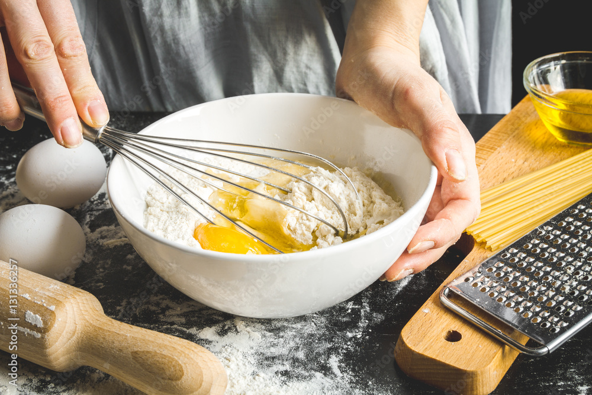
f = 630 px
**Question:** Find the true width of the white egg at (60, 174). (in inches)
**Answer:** 1.9 inches.

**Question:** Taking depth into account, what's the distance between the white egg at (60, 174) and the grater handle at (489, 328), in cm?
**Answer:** 29.3 centimeters.

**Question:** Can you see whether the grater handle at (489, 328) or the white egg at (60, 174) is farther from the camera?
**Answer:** The white egg.

